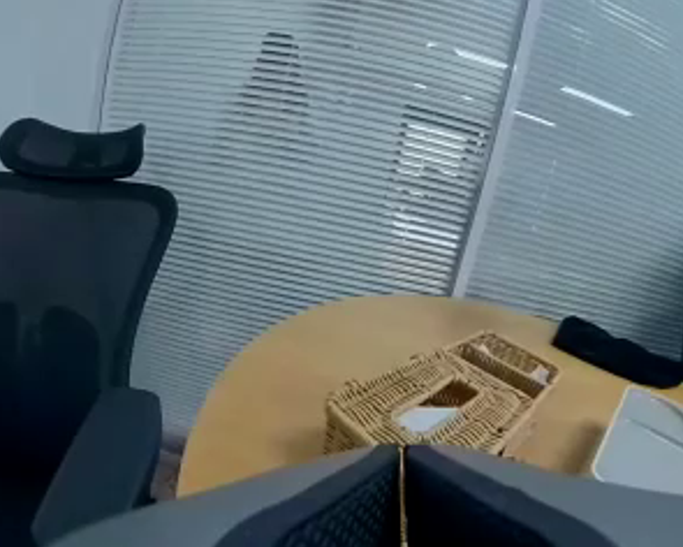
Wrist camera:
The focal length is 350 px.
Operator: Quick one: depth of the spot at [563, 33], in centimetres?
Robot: 65.4 cm
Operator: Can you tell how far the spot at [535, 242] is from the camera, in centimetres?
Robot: 80.8 cm
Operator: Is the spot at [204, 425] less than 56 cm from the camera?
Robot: Yes
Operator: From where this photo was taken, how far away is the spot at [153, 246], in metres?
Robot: 0.664 m
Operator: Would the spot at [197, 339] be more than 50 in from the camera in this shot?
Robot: No
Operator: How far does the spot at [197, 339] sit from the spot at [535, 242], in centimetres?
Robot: 99.2 cm
